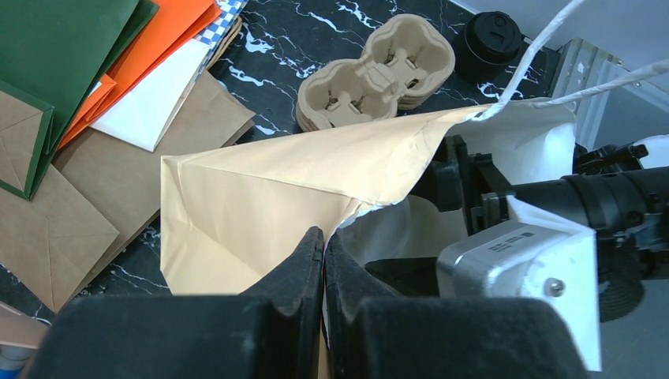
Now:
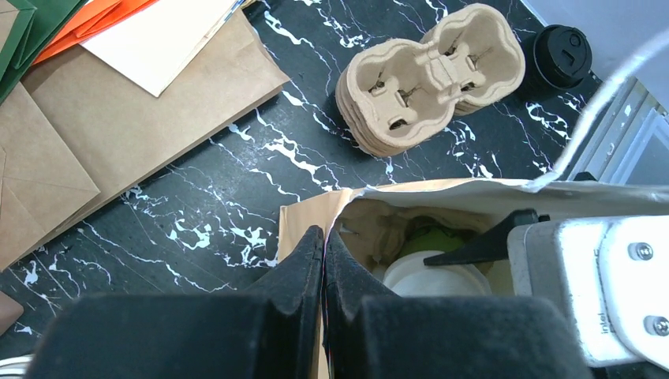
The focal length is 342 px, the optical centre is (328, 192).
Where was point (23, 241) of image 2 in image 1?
[70, 284]
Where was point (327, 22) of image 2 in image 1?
[282, 62]
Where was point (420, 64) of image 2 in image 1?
[360, 75]
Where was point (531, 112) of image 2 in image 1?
[484, 91]
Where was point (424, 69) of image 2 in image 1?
[364, 78]
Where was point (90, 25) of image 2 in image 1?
[94, 110]
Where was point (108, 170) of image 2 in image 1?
[125, 216]
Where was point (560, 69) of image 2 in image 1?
[491, 48]
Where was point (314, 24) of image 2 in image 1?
[271, 66]
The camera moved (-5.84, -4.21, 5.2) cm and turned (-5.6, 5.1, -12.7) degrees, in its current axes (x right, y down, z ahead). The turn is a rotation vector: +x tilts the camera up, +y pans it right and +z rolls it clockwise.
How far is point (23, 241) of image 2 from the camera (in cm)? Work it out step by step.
Same point in image 1: (70, 284)
Lens distortion: small
Corrected for the turn = (70, 284) rotated by (5.6, -5.1, 12.7) degrees = (11, 189)
Shift in y = 189 - 241 = -52 px
Pixels from centre = 189 - 192 = -3 px
Depth = (focal length · move down - pixels from centre · move ahead) / shift = (342 · (-4.21) - (-3) · 5.2) / (-52) = (-1439.82 - (-15.6)) / (-52) = -1424.22 / (-52) = 27.4 cm
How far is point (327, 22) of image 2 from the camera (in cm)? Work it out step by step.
Same point in image 1: (282, 62)
Lens distortion: small
Corrected for the turn = (282, 62) rotated by (5.6, -5.1, 12.7) degrees = (283, 9)
Shift in x = 283 - 327 = -44 px
Pixels from centre = 283 - 328 = -45 px
Depth = (focal length · move right - pixels from centre · move ahead) / shift = (342 · (-5.84) - (-45) · 5.2) / (-44) = (-1997.28 - (-234)) / (-44) = -1763.28 / (-44) = 40.1 cm
